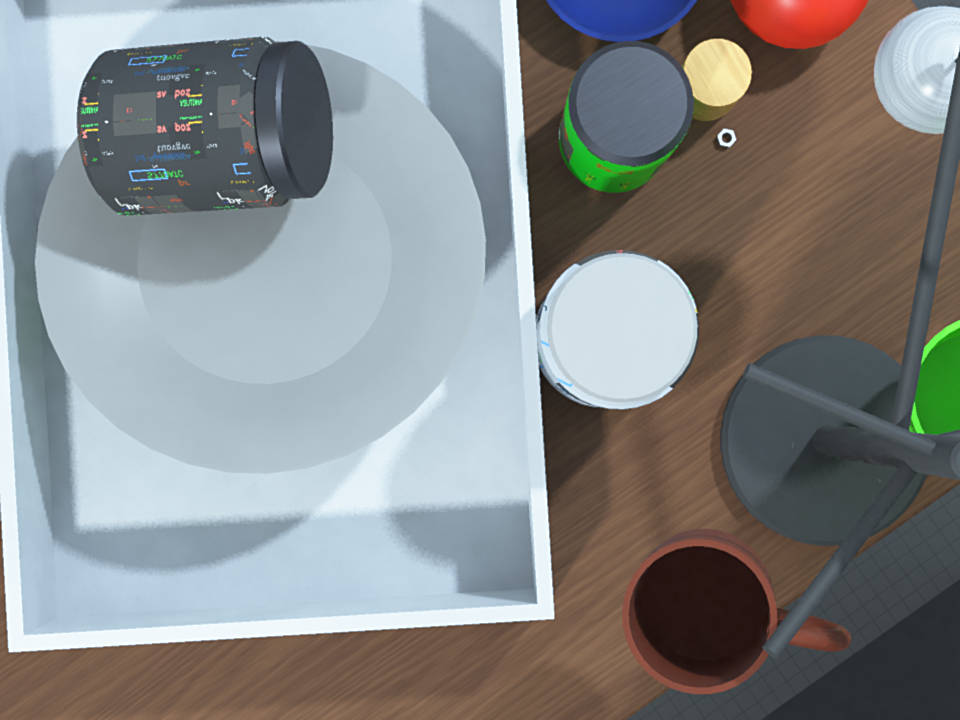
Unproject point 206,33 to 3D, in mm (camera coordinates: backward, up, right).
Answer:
(-971, 195, -164)

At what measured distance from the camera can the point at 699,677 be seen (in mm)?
771

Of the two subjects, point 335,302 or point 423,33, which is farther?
point 423,33

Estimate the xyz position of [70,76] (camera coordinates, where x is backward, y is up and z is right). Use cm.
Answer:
(-97.0, 16.9, -24.5)

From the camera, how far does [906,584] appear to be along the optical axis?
191.0 centimetres

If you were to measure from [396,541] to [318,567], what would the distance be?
0.049m

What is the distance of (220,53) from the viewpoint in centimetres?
83.1

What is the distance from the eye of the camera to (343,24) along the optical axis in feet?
3.184

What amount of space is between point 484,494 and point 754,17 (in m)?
0.317

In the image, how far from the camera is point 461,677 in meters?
0.965

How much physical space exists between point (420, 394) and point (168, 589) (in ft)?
0.685

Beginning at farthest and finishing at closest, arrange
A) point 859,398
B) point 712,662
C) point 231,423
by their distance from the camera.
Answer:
point 859,398 > point 231,423 > point 712,662

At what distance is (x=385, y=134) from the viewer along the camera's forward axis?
3.025ft

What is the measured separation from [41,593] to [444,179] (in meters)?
0.331

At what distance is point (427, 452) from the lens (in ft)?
3.165

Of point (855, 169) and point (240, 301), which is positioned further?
point (855, 169)

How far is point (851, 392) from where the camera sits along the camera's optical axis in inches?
37.53
